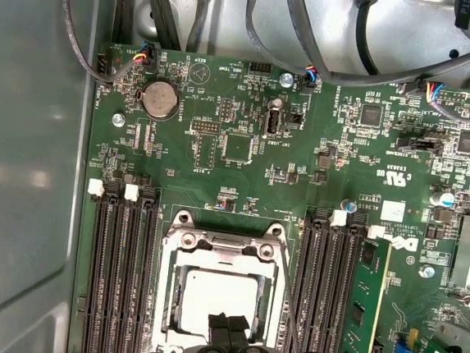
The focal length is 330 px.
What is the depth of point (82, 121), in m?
0.19
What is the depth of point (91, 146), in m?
0.20
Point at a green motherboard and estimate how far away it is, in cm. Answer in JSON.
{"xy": [203, 135], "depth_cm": 19.2}
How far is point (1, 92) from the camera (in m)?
0.12
